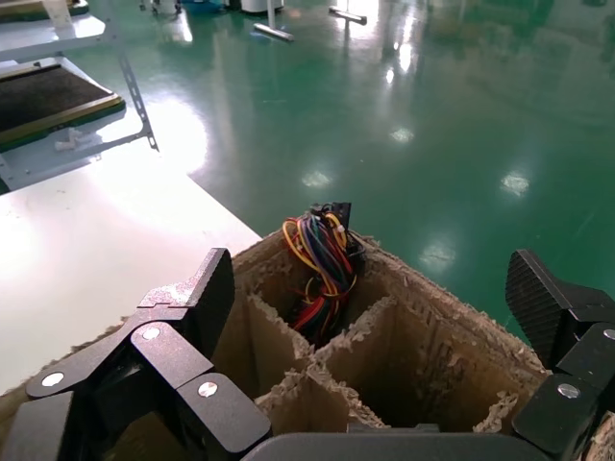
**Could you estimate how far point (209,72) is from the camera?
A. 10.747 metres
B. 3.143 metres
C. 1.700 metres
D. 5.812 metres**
B

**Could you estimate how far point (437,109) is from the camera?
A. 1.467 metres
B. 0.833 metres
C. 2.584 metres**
C

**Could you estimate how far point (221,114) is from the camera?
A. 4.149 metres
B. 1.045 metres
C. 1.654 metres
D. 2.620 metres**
D

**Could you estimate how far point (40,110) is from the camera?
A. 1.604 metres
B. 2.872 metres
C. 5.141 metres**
A

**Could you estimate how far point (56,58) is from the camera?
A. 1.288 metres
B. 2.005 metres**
B

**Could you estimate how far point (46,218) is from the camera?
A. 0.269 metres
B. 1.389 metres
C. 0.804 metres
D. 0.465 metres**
C

